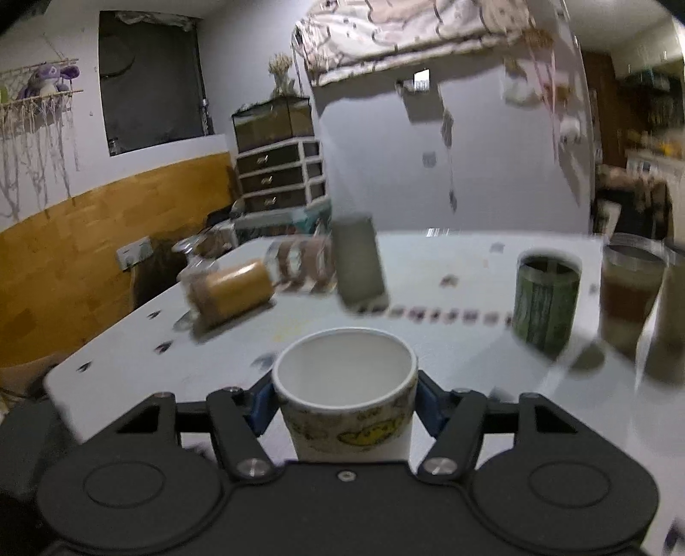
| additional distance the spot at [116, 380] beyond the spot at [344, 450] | 244 mm |
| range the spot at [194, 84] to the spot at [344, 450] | 1882 mm |
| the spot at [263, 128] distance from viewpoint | 1160 mm |
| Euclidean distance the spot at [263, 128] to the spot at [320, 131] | 249 mm |
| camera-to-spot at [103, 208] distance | 923 mm |
